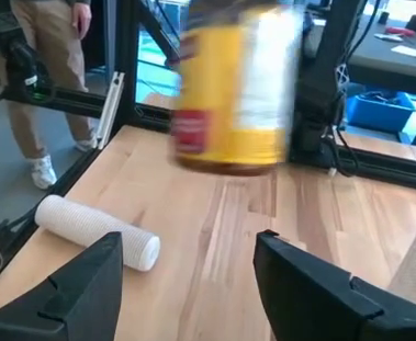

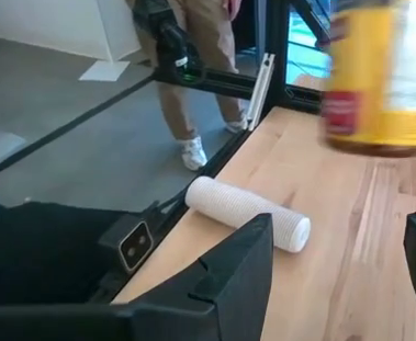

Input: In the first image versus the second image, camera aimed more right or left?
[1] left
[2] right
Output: 2
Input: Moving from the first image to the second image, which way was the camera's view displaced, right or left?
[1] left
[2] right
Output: 1
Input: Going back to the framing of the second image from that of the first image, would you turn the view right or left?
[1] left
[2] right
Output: 1
